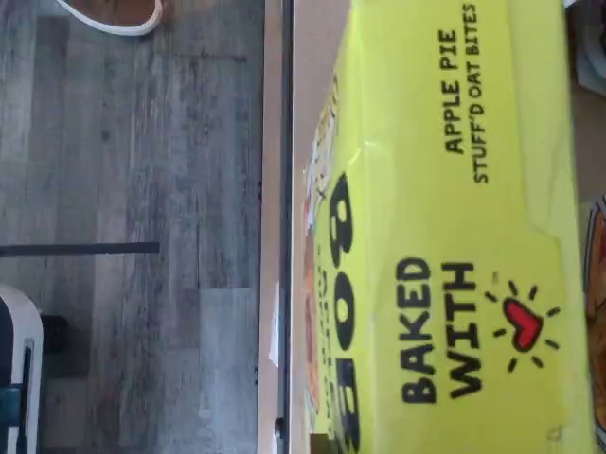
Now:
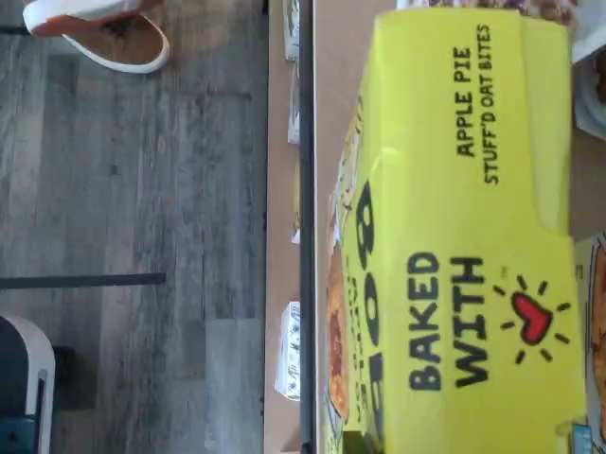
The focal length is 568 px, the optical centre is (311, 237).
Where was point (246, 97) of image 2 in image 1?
[242, 61]
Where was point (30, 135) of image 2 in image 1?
[20, 100]
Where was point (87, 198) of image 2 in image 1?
[78, 164]
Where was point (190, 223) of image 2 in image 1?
[184, 191]
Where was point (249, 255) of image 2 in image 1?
[244, 225]
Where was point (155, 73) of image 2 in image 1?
[148, 35]
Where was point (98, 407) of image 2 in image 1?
[92, 375]
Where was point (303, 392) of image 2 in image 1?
[280, 366]
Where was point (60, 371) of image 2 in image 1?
[49, 339]
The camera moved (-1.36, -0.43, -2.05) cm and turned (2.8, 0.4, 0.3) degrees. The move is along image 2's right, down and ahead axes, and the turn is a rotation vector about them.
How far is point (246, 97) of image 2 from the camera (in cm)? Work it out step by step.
Same point in image 1: (242, 61)
Lens distortion: small
With the camera's turn undone = (242, 61) rotated by (-2.8, -0.4, -0.3) degrees = (238, 91)
Disparity in x = 238 - 246 = -8 px, too small to triangulate
Estimated depth ≈ 109.1 cm
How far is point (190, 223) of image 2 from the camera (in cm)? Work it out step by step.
Same point in image 1: (184, 191)
Lens distortion: small
With the camera's turn undone = (184, 191) rotated by (-2.8, -0.4, -0.3) degrees = (180, 219)
Disparity in x = 180 - 190 = -10 px
Pixels from centre = 180 - 311 = -131 px
Depth = (focal length · move right - pixels from centre · move ahead) / disparity = (568 · (-1.36) - (-131) · (-2.05)) / (-10) = (-772.48 - 268.55) / (-10) = -1041.03 / (-10) = 104.1 cm
